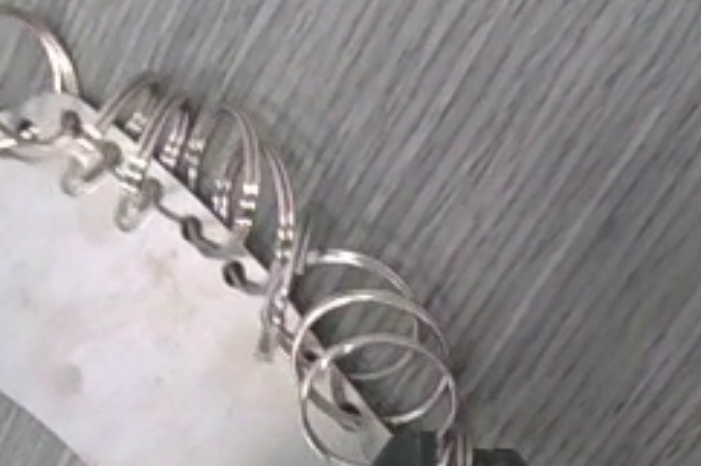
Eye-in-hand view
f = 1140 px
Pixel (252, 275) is 0.0 cm above the table.
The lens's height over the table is 14.6 cm.
